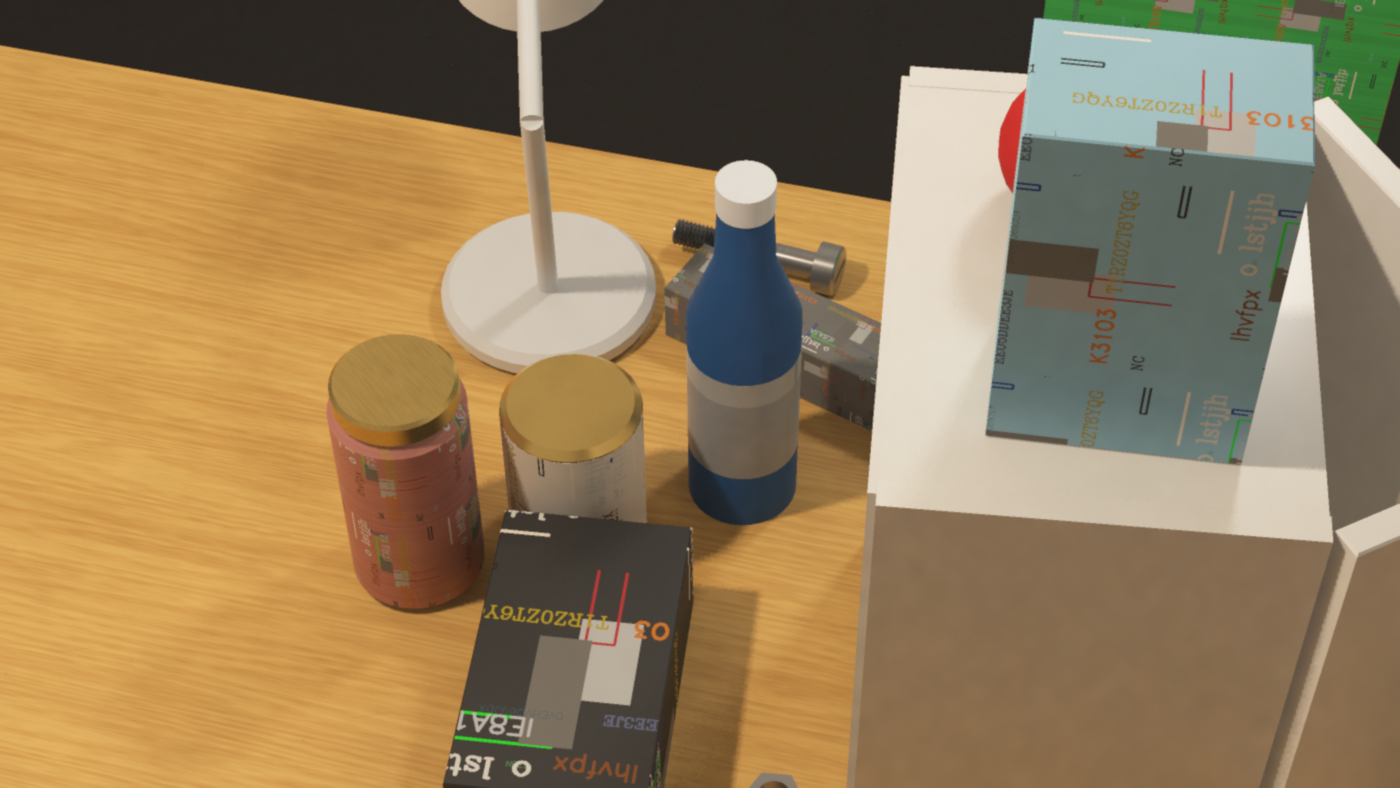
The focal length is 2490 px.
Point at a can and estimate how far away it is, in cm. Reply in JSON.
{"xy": [574, 439], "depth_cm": 126.1}
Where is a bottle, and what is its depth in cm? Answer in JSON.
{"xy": [743, 359], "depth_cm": 126.2}
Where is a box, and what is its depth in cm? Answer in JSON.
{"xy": [1149, 237], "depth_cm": 87.5}
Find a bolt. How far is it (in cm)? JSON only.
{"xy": [792, 258], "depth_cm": 146.8}
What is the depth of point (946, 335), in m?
1.00
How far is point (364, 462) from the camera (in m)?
1.23
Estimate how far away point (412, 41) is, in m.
2.79
